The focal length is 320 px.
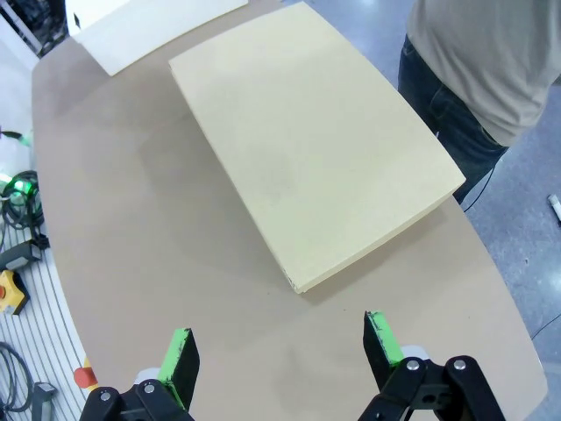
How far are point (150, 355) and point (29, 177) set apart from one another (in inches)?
22.70

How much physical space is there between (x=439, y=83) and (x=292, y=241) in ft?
1.616

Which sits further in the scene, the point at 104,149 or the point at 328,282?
the point at 104,149

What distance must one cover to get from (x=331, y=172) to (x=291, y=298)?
17.6 cm

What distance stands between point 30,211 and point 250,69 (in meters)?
0.632

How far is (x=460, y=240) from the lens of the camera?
1.318 ft

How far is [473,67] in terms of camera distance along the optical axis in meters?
0.443

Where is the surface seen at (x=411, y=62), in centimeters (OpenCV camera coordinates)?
(28.6, -33.9, 59.5)

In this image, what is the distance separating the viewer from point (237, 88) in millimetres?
353

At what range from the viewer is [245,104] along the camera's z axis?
13.62 inches

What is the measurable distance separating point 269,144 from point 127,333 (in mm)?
331

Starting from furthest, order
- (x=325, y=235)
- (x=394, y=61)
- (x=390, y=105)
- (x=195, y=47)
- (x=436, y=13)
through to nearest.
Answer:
(x=394, y=61) > (x=436, y=13) > (x=195, y=47) > (x=390, y=105) > (x=325, y=235)

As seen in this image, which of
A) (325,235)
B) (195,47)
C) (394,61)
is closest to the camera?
(325,235)

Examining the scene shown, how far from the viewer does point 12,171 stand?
1.953ft

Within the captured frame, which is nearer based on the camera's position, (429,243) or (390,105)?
(390,105)

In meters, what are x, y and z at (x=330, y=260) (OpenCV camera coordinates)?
(0.047, 0.039, 0.291)

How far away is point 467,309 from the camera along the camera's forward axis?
37.5 centimetres

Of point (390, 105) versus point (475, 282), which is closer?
point (390, 105)

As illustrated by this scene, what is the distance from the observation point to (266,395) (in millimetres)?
370

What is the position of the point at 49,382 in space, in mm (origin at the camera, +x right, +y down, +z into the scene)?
(-516, 367, 512)

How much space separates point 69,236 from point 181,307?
242mm

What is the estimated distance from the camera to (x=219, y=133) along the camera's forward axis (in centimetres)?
33.9

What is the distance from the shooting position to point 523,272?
121.0cm
